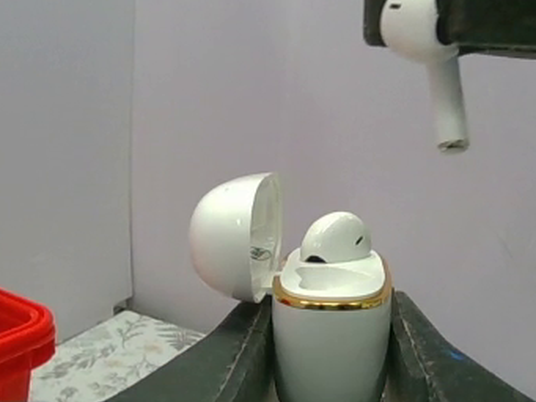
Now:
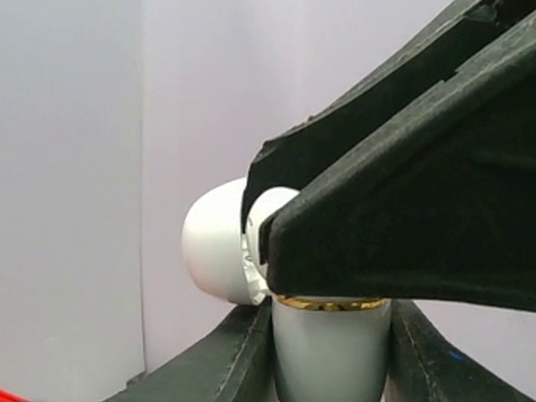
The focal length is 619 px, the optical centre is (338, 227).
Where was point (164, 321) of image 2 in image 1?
[152, 247]
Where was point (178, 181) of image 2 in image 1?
[170, 104]
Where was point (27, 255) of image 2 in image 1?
[14, 170]
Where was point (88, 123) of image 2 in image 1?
[79, 38]
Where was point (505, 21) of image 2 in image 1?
out of view
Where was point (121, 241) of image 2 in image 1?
[111, 163]
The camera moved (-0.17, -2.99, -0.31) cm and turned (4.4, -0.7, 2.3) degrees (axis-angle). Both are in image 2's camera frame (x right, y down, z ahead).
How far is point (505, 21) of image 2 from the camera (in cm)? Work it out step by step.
Same point in image 1: out of view, so can't triangulate
Depth by eye ≈ 11.2 cm
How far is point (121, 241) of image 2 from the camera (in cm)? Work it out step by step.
Same point in image 1: (111, 163)
Lens distortion: small
Without the rotation = (111, 163) rotated by (-4.4, 0.7, -2.3) degrees = (119, 220)
Parallax in y = 220 - 241 = -21 px
Pixels from centre = 220 - 227 = -7 px
Depth = (focal length · move down - pixels from centre · move ahead) / parallax = (619 · (-2.99) - (-7) · (-0.31)) / (-21) = (-1850.81 - 2.17) / (-21) = -1852.98 / (-21) = 88.2 cm
